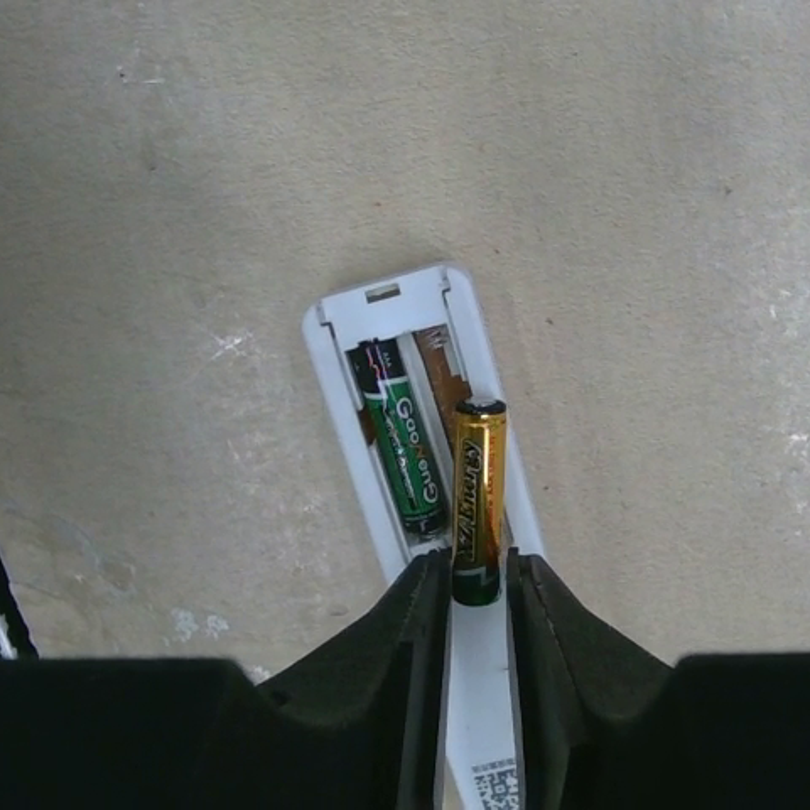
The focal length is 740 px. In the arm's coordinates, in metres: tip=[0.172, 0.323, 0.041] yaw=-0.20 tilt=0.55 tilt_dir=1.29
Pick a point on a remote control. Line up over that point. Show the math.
Remote control: at (394, 292)
Where the gripper would land: (480, 545)
Error right in the picture ~ -0.017 m
Error up in the picture ~ 0.049 m
Picture right, in the arm's axes = (cos(yaw), sin(yaw)) = (cos(-0.20), sin(-0.20)) = (0.980, -0.199)
Picture up, in the arm's axes = (-sin(yaw), cos(yaw)) = (0.199, 0.980)
Move = error right * picture right + error up * picture up = -0.017 * (0.980, -0.199) + 0.049 * (0.199, 0.980) = (-0.007, 0.051) m
New position = tip + move = (0.172, 0.323) + (-0.007, 0.051) = (0.165, 0.374) m
Distance to move = sqrt((-0.007)**2 + 0.051**2) = 0.051 m
Lined up before moving (within 0.02 m)? 0.051 >= 0.02, so no
